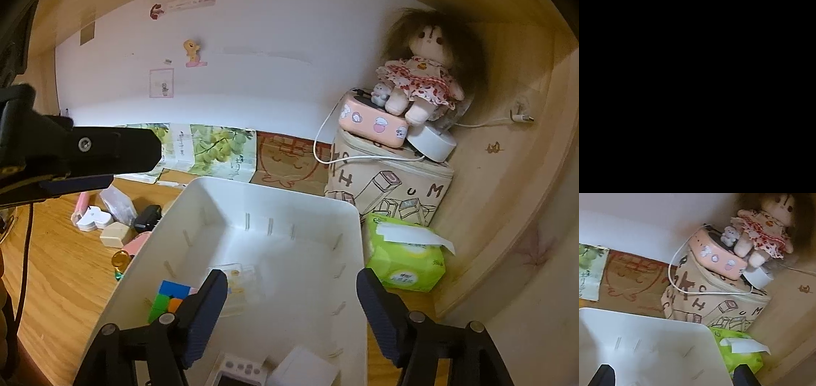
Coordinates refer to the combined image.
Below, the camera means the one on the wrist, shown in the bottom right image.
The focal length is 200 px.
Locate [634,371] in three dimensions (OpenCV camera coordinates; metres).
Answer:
(-0.105, 0.139, 0.314)

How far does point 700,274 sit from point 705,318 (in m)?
0.092

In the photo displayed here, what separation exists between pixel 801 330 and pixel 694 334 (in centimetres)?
22.3

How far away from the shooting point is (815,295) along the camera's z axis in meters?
0.362

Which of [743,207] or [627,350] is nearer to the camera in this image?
[627,350]

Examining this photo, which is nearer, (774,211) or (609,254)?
(774,211)

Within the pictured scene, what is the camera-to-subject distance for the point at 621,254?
40.3cm

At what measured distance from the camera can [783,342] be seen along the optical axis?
0.404m

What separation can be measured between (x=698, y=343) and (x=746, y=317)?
0.417ft

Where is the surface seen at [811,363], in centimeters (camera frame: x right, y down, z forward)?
(25.0, 14.8, 36.8)

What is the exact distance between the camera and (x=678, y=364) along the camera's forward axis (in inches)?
14.72

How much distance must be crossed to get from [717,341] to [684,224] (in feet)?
0.810

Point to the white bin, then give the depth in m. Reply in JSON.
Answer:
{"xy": [639, 322], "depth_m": 0.306}

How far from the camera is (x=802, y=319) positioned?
37.7 centimetres

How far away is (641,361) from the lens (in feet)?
1.106

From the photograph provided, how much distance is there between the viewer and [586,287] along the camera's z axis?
1.311ft

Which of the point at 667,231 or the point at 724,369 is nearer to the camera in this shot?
the point at 724,369

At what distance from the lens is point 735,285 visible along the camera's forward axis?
0.404 meters
